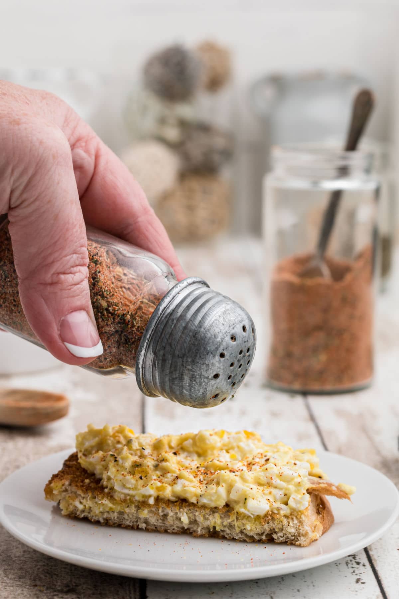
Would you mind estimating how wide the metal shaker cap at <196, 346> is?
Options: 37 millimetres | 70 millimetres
37 millimetres
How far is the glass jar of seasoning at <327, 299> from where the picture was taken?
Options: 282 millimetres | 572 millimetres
572 millimetres
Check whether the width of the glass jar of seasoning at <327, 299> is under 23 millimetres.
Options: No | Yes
No
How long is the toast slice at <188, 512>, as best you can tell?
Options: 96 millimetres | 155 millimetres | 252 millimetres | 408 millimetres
96 millimetres
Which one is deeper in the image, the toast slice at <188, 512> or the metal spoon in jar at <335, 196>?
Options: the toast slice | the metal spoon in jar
the metal spoon in jar
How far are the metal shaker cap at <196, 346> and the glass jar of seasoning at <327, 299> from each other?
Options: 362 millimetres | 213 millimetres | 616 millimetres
213 millimetres
